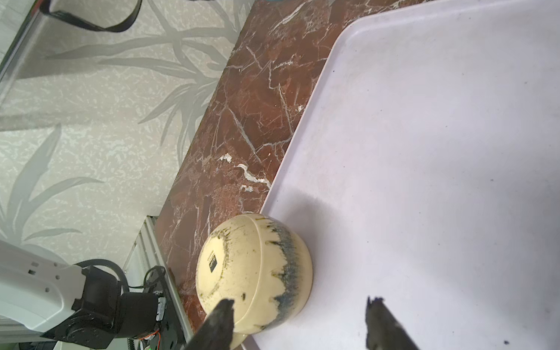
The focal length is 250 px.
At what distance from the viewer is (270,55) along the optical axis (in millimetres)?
485

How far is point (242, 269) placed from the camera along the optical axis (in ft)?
0.683

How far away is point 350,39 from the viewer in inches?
12.56

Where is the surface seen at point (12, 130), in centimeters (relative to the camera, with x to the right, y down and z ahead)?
(-54.2, -8.6, 54.8)

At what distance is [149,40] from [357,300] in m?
0.693

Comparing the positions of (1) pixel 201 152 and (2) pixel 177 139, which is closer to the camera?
(1) pixel 201 152

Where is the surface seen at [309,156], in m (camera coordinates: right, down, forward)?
(0.038, -0.022, 0.311)

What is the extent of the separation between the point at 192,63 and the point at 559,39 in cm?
70.7

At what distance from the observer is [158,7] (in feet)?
2.024

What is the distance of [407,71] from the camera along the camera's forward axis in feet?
0.792

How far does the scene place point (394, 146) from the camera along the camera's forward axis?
229 mm

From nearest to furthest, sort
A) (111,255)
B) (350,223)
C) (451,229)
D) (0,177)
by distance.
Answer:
(451,229) → (350,223) → (0,177) → (111,255)

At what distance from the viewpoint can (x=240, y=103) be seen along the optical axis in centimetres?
51.6

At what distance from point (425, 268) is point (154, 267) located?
0.518 metres

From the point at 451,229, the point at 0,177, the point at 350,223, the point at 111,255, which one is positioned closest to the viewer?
the point at 451,229

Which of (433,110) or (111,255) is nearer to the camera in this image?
(433,110)

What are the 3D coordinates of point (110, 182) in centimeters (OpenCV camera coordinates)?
(-42.3, 1.7, 66.7)

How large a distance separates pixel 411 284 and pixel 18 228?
0.791 metres

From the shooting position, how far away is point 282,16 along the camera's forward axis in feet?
1.642

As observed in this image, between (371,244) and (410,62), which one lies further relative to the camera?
(410,62)

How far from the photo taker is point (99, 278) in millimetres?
397

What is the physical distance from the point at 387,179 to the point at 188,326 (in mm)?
363

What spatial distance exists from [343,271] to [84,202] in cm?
67.7
